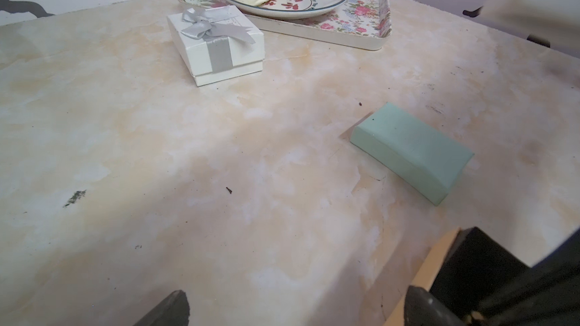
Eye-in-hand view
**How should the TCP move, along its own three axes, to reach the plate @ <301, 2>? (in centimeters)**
right: 1 cm, then up: 16 cm, then forward: 36 cm

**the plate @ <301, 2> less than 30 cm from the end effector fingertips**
no

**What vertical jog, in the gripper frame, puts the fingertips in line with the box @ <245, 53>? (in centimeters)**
up: 9 cm

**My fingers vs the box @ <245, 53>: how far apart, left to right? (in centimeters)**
left: 5 cm

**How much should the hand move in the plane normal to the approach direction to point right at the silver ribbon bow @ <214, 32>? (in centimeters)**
left: 7 cm, then up: 10 cm

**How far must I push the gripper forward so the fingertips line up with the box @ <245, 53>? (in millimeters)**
about 186 mm

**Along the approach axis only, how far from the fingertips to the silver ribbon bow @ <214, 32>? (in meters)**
about 0.18 m

